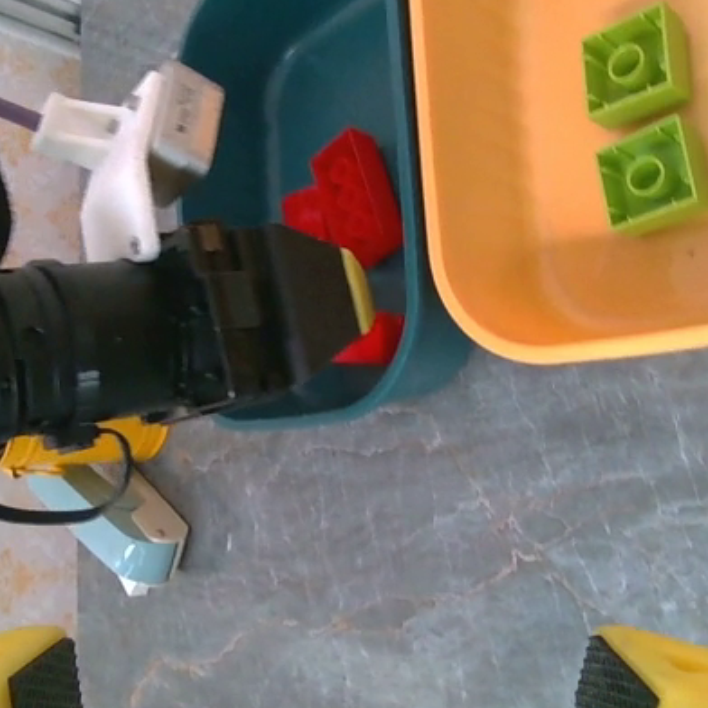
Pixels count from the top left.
[request] After flipping this image so top swaps with bottom, is the orange tub near x=517, y=237 on the left or right?
[reply] right
[request] To push the orange tub near x=517, y=237 off the farther of the photo's left and right edges, which side of it do I poke, right or left?
[reply] right
